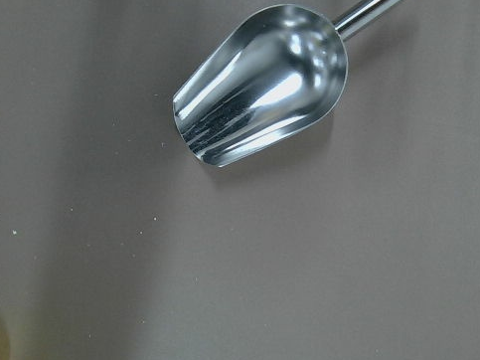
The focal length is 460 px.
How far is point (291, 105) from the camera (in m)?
0.370
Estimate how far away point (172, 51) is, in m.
0.394
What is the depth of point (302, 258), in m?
0.392
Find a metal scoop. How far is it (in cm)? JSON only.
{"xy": [274, 77], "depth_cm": 36.9}
